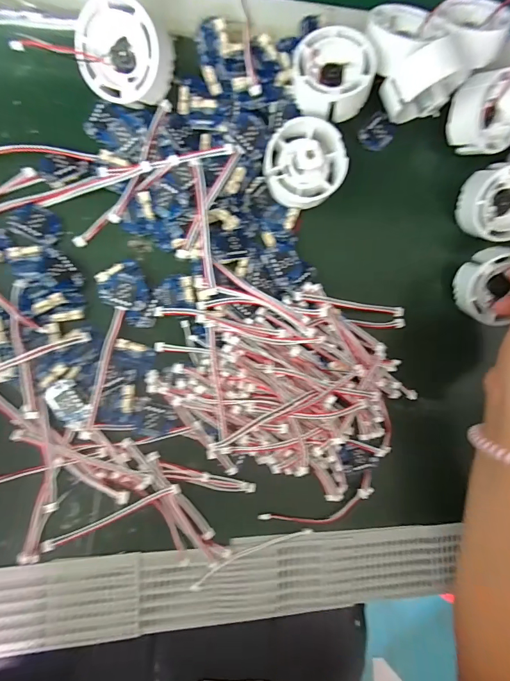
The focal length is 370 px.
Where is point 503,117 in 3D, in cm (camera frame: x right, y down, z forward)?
(19.1, -17.1, 28.2)

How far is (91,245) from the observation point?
0.250 metres

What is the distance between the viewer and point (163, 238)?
0.835 feet

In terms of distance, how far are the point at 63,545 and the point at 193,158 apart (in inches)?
10.47

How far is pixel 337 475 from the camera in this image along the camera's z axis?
0.268 m

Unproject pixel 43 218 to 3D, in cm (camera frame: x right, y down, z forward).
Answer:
(-13.8, -7.9, 24.0)

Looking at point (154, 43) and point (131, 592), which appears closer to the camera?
point (154, 43)

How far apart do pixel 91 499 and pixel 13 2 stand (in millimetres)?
324

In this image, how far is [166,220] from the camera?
250 millimetres

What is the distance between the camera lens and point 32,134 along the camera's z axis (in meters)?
0.249

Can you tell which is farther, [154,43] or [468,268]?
[468,268]

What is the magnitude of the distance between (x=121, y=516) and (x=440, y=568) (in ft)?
0.785

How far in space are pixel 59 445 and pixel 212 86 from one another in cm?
26.5

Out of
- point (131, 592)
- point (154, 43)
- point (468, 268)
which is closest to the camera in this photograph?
point (154, 43)

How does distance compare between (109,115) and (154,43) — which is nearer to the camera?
(154,43)

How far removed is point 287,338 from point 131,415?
11.8 centimetres

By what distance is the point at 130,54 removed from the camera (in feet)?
0.759

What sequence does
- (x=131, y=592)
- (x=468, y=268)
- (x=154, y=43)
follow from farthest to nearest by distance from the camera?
(x=468, y=268), (x=131, y=592), (x=154, y=43)

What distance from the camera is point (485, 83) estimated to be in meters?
0.256

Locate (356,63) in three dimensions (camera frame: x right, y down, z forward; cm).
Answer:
(6.9, -18.7, 24.8)

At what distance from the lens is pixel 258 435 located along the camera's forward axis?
0.250 meters

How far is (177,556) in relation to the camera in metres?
0.248

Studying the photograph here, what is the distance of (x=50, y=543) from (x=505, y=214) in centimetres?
39.8
